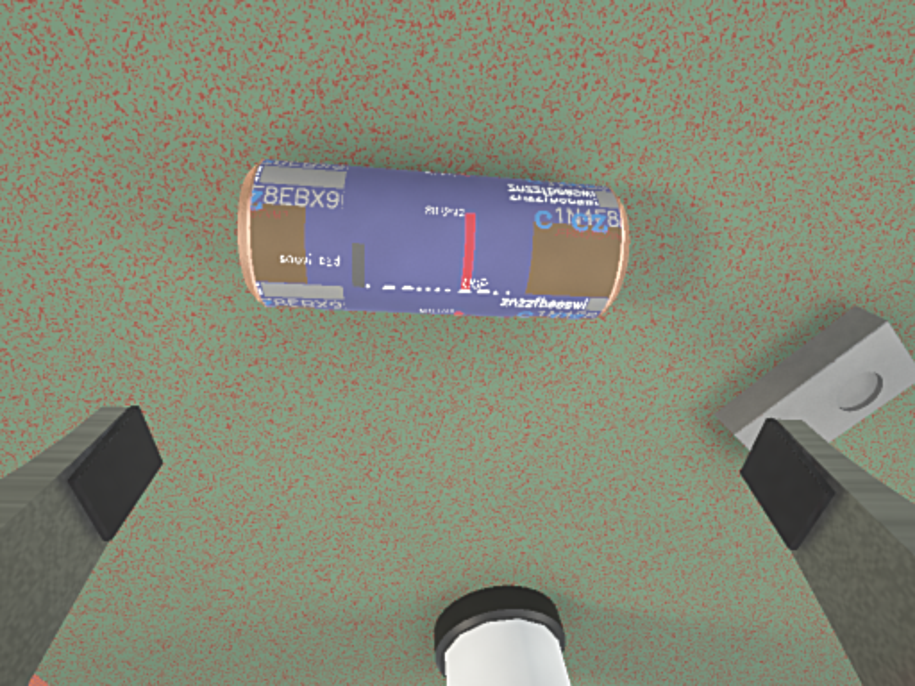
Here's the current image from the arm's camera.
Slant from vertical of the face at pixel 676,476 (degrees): 90
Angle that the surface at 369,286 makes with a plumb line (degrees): 70
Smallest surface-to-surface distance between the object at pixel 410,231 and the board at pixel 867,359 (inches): 4.8
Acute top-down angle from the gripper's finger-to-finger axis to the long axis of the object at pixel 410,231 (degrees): 3
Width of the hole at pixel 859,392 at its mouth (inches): 1.0
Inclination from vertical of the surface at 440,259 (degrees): 85
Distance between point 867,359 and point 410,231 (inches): 9.5
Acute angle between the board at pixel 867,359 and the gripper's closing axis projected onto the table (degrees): 48
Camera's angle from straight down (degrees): 28
